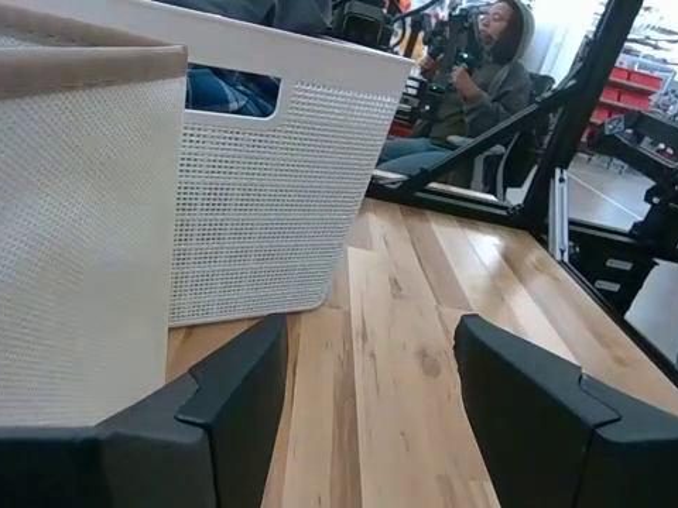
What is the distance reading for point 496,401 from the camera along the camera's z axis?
8.4cm

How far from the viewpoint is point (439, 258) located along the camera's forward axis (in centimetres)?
58.7

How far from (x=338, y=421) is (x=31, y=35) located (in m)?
0.264

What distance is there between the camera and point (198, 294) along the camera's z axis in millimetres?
345

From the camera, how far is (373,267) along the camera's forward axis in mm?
523

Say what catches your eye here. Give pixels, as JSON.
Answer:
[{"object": "person", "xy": [485, 67]}]

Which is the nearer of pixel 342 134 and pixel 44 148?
pixel 44 148

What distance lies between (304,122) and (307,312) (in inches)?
6.91

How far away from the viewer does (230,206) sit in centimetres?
31.9

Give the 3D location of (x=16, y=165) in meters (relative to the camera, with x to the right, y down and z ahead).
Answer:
(-0.082, -0.022, 0.115)

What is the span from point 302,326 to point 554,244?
0.485m

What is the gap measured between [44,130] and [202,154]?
0.171 m

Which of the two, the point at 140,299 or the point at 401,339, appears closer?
the point at 140,299

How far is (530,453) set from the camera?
0.073 m

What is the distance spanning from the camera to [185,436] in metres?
0.054

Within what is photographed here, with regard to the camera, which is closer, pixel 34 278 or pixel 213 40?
pixel 34 278

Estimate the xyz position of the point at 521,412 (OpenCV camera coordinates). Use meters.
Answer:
(0.030, 0.026, 0.075)

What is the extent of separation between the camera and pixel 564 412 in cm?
6.4
